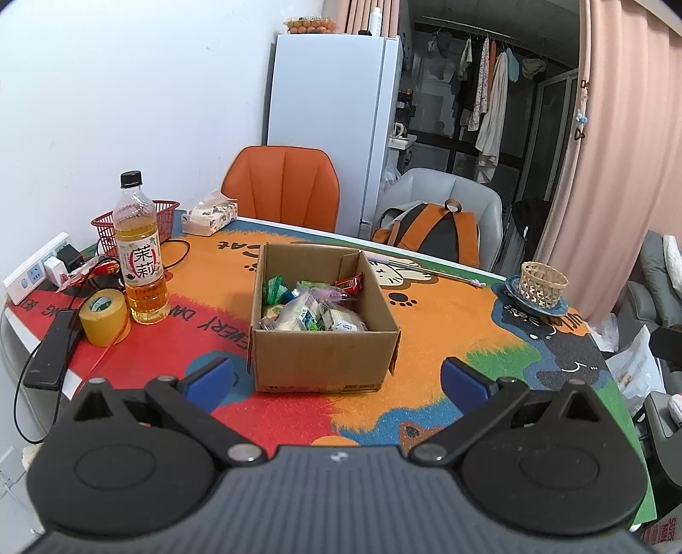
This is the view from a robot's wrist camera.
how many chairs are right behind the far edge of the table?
there are two chairs behind the far edge.
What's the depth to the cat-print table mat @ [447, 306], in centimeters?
56.7 cm
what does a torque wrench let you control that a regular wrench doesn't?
it lets you control how much torque you put on a bolt or nut when tightening it.
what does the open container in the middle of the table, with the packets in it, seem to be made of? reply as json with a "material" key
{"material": "cardboard"}
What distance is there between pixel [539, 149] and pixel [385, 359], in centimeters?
323.3 cm
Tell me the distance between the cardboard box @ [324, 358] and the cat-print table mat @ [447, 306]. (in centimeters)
33.2 cm
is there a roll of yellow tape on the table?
yes, there's a roll of yellow tape on the left side of the table.
